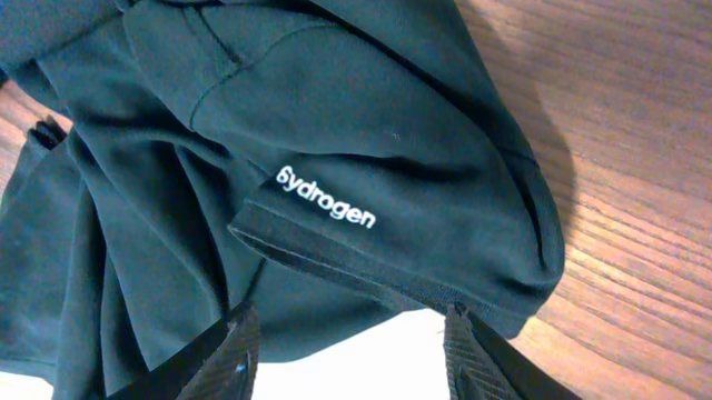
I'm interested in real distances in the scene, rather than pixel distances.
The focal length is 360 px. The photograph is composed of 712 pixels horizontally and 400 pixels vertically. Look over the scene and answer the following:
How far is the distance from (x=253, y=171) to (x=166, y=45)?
0.242ft

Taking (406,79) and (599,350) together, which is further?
(599,350)

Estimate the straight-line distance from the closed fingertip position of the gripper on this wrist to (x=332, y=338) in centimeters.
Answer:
11.3

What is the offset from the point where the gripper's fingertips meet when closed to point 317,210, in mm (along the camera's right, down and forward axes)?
(-16, -29, 72)

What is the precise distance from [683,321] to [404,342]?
0.424 feet

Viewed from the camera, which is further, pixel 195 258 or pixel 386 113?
pixel 195 258

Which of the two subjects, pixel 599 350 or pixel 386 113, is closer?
pixel 386 113

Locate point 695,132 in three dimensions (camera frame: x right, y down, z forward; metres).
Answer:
(0.144, -0.027, 0.150)

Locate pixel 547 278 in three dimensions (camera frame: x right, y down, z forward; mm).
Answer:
(86, 35, 158)

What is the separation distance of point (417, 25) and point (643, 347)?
0.182 metres

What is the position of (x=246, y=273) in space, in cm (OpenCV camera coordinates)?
(-6.0, 4.3, 20.4)

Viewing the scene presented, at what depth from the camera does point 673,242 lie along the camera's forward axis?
0.159 metres

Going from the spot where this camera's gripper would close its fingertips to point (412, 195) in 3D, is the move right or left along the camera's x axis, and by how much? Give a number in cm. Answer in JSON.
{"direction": "right", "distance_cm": 2.6}

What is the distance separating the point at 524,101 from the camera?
0.163 m

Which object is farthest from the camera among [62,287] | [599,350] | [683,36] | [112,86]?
[62,287]

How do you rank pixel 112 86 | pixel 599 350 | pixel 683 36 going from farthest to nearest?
pixel 112 86
pixel 599 350
pixel 683 36

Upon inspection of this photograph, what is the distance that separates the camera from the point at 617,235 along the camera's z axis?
16.3 cm

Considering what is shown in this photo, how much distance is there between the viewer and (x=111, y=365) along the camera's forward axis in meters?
0.227

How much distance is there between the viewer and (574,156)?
0.162 meters

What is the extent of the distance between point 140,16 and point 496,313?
22.5cm

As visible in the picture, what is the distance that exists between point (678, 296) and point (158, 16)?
0.277 meters

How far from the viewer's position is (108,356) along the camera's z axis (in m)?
0.228

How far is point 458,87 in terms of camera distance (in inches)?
6.17

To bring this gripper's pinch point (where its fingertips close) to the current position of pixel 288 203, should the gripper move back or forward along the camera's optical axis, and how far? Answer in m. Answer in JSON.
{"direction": "forward", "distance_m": 0.073}

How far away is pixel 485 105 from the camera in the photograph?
0.516 ft

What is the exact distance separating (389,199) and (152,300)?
15.6 centimetres

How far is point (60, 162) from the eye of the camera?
0.229 m
